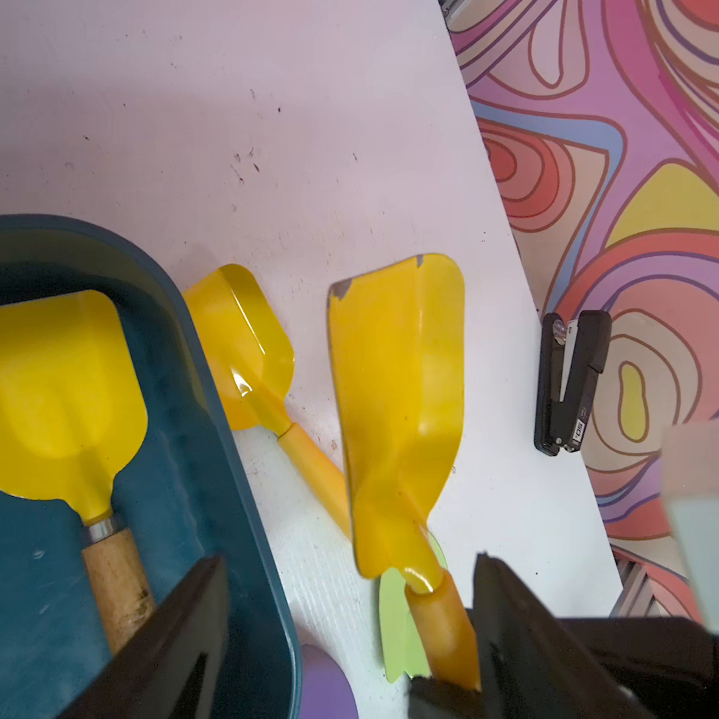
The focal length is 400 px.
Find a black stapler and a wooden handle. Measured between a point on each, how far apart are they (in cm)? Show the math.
Black stapler: pixel (579, 340), depth ≈ 43.6 cm
Wooden handle: pixel (115, 570), depth ≈ 18.3 cm
Offset across the image ≈ 37.3 cm
Depth offset = 43.6 - 18.3 = 25.3 cm
Straight-line distance = √(offset across the image² + depth offset²) = √(37.3² + 25.3²) = 45.1 cm
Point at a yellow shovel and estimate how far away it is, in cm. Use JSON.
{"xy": [35, 363], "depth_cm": 18.0}
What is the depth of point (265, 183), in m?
0.291
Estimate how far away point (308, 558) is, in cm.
26.4
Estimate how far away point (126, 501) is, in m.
0.209
